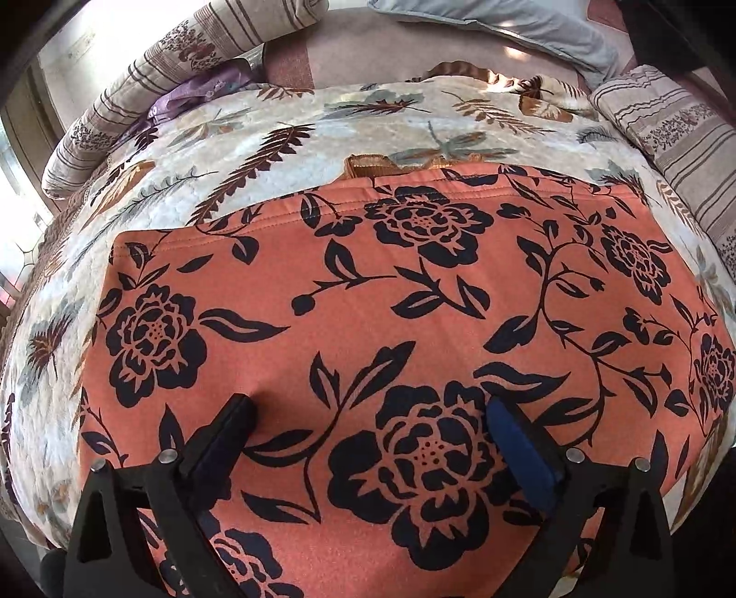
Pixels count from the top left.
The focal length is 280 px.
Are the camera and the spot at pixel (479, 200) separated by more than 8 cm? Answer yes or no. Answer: Yes
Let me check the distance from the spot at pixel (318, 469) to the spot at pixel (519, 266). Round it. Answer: ~14 cm
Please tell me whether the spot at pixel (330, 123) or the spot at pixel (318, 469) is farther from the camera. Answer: The spot at pixel (330, 123), I'd say.
